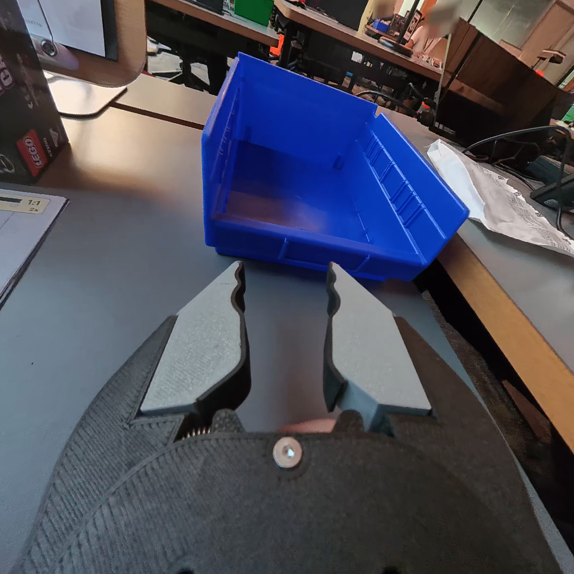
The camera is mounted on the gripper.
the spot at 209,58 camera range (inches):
53
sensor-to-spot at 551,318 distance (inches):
8
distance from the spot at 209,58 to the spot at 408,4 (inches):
212
